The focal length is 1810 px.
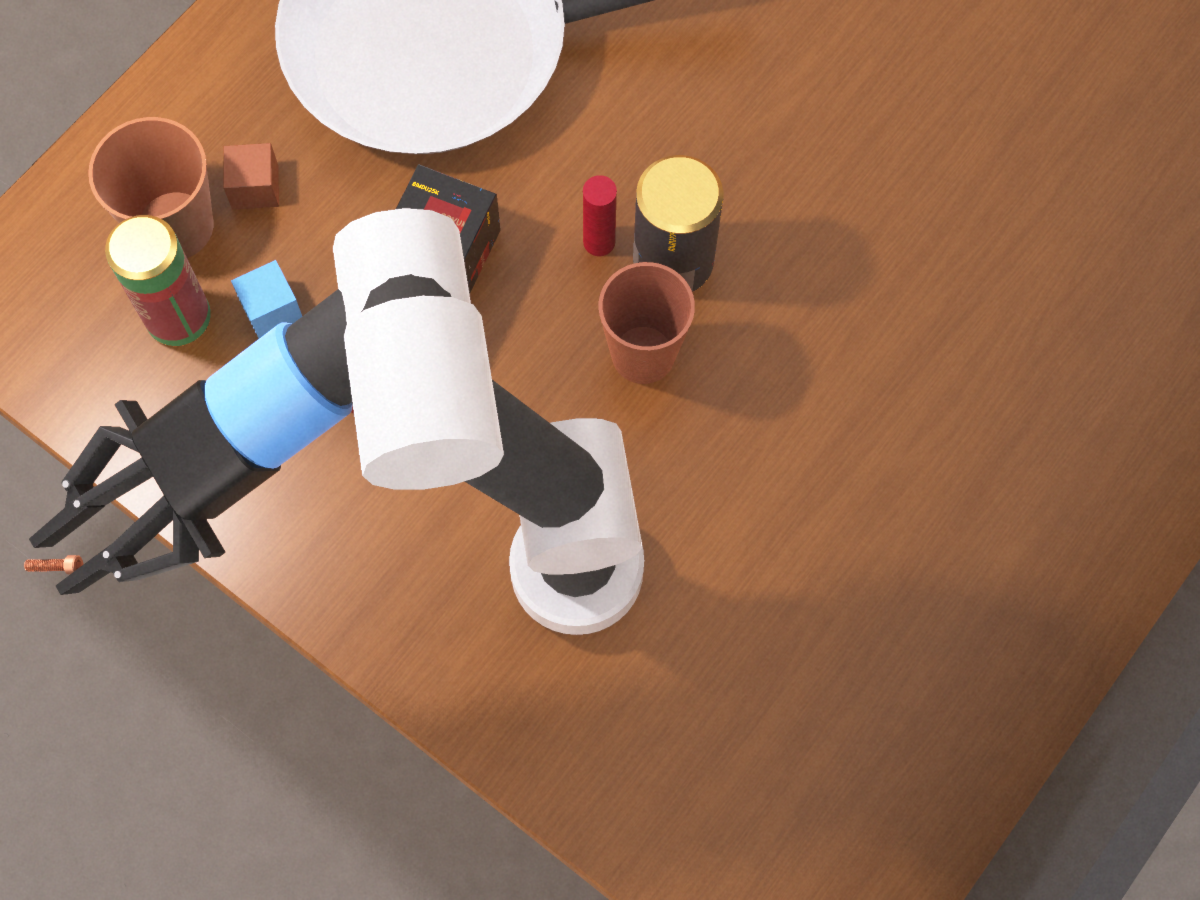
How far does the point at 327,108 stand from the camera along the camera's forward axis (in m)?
1.509

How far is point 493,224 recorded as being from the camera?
57.30 inches

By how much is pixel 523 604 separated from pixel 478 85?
458 mm

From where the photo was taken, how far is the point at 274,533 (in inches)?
55.12

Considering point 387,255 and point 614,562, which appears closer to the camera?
point 387,255

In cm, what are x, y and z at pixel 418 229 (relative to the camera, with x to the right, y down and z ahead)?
(-10.8, -13.1, 107.3)

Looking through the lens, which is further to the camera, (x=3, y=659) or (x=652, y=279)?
(x=3, y=659)

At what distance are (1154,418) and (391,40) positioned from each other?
0.706 meters

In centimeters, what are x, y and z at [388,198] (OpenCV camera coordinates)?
(-17.5, -20.8, 149.7)

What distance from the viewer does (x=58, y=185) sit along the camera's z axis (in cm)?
150.0

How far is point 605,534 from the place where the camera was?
1173 millimetres

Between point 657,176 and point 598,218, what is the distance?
70 millimetres

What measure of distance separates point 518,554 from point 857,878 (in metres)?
0.343

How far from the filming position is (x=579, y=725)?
4.432ft

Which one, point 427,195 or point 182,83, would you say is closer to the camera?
point 427,195

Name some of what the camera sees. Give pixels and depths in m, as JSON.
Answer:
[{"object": "cup", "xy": [645, 319], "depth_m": 1.445}]

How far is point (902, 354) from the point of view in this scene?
1.453m

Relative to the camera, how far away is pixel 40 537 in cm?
116.0
